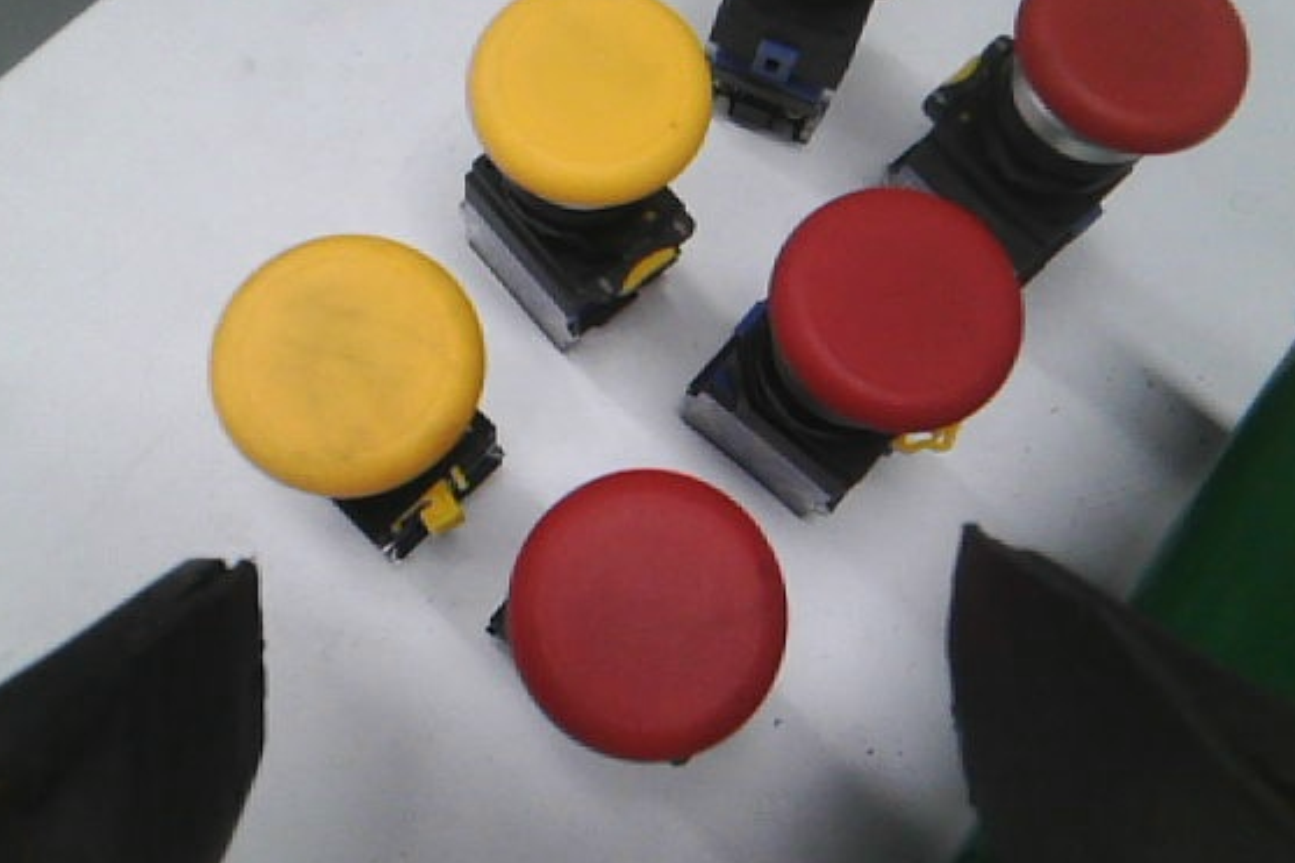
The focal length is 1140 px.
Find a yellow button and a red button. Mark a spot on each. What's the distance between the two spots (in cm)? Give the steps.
Yellow button: pixel (349, 347), depth ≈ 16.0 cm
Red button: pixel (647, 589), depth ≈ 15.3 cm
Offset across the image ≈ 5.3 cm
Depth offset = 16.0 - 15.3 = 0.7 cm
Straight-line distance = √(offset across the image² + depth offset²) = √(5.3² + 0.7²) = 5.3 cm
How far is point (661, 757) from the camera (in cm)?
15.0
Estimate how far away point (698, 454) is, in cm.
23.8
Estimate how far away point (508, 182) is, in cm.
19.3
